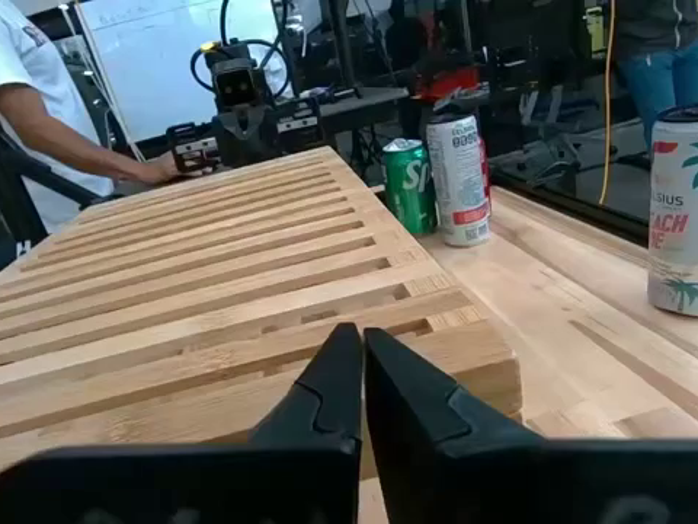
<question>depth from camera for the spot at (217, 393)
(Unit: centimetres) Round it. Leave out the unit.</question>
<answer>12</answer>
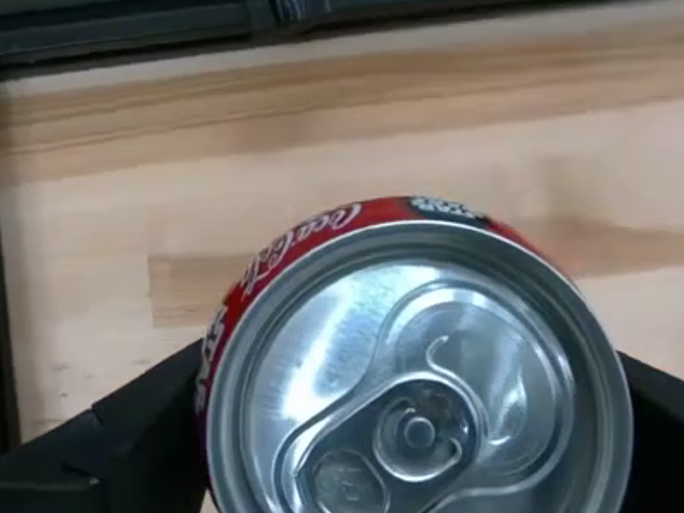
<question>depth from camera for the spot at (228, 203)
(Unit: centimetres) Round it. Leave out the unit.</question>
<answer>19</answer>
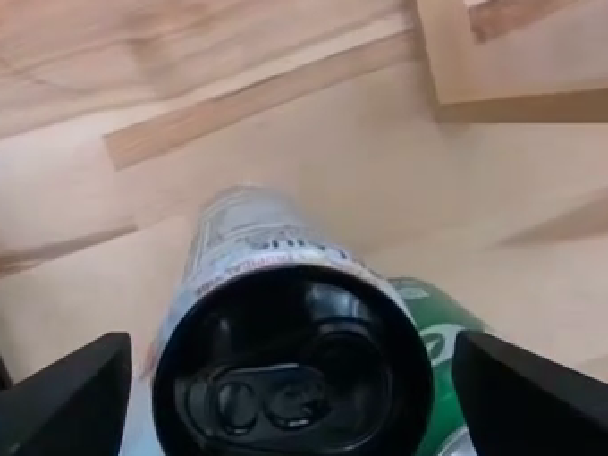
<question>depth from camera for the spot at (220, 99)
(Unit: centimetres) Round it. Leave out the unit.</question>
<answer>25</answer>
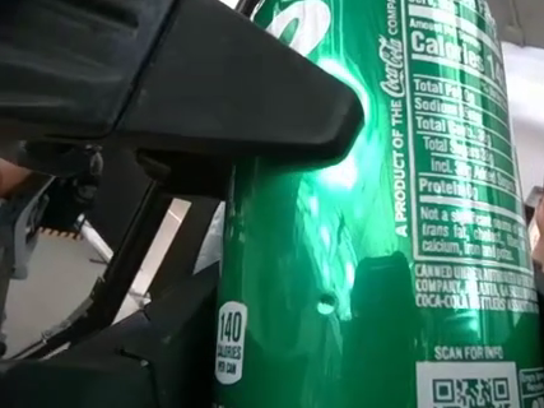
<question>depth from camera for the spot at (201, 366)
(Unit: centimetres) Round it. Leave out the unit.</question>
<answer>8</answer>
